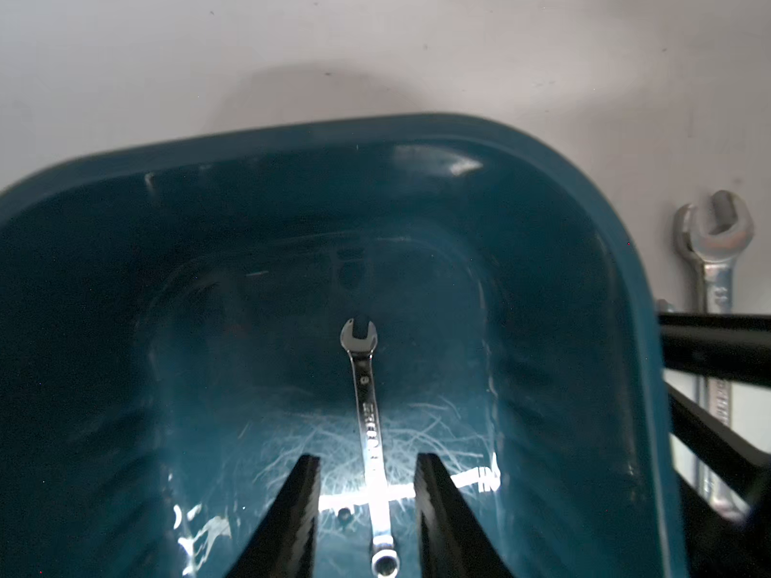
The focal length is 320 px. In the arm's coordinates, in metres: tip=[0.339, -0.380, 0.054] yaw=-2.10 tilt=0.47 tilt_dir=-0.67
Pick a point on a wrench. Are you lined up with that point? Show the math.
Wrench: pixel (361, 348)
Going straight down, the gripper lands at: (365, 416)
Offset right in the image ≈ -0.002 m
Offset up in the image ≈ 0.027 m
Image right, in the arm's axes = (cos(yaw), sin(yaw)) = (cos(-2.10), sin(-2.10)) = (-0.505, -0.863)
Image up, in the arm's axes = (-sin(yaw), cos(yaw)) = (0.863, -0.505)
Move = offset right * image right + offset up * image up = -0.002 * (-0.505, -0.863) + 0.027 * (0.863, -0.505) = (0.024, -0.012) m
Target = tip + move = (0.339, -0.380) + (0.024, -0.012) = (0.363, -0.392) m
Distance to move = sqrt(0.024^2 + (-0.012)^2) = 0.027 m
Lined up (within 0.02 m)? 0.027 >= 0.02, so no
